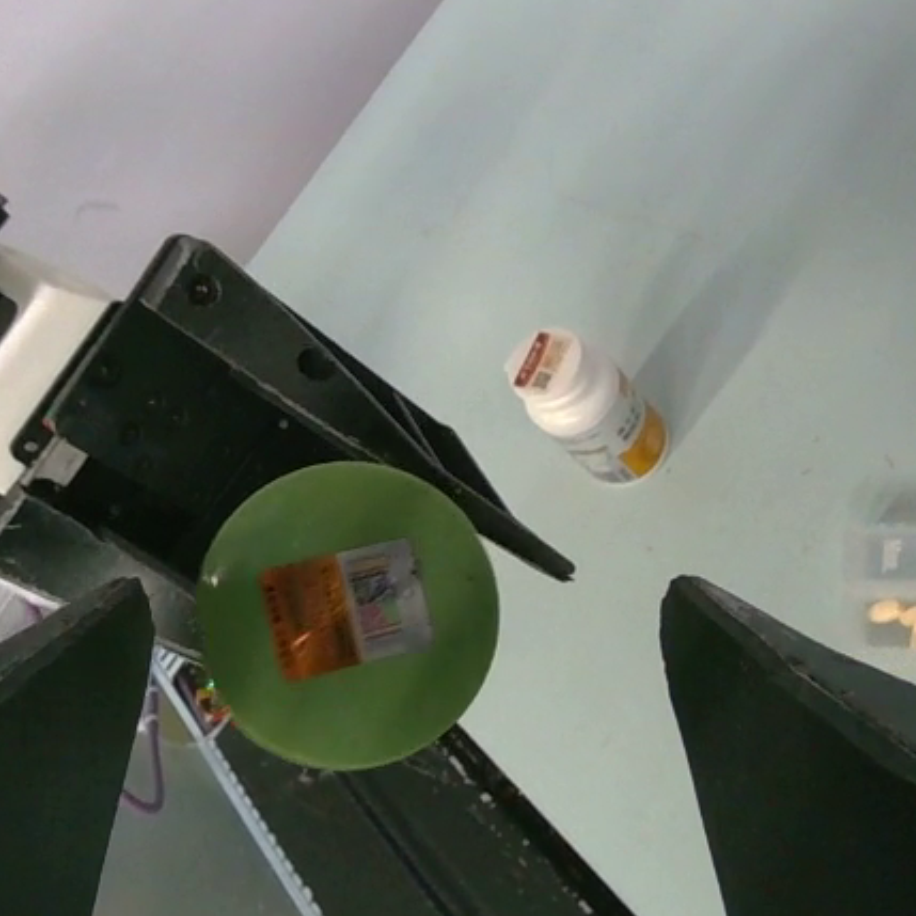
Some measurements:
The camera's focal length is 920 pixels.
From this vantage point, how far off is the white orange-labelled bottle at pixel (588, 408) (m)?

In camera coordinates, the white orange-labelled bottle at pixel (588, 408) has a depth of 0.445 m.

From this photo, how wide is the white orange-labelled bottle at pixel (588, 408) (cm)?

From the image, the width of the white orange-labelled bottle at pixel (588, 408) is estimated at 4.7 cm.

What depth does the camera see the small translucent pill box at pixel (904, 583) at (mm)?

The estimated depth of the small translucent pill box at pixel (904, 583) from the camera is 402 mm.

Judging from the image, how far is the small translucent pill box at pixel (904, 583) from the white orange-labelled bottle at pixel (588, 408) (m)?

The actual distance between the small translucent pill box at pixel (904, 583) and the white orange-labelled bottle at pixel (588, 408) is close to 0.160 m.

